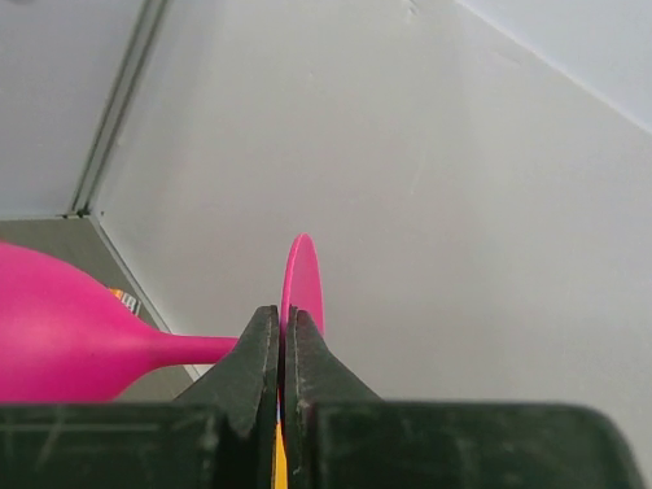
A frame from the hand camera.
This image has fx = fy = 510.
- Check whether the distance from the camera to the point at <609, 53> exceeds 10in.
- Yep.
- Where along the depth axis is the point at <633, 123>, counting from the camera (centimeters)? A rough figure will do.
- Approx. 43cm.
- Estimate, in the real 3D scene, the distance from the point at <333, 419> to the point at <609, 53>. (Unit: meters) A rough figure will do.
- Approx. 0.49m.
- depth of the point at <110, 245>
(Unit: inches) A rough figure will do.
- Approx. 34in.
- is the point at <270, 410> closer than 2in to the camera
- Nope.
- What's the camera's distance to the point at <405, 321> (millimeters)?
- Approx. 553mm.
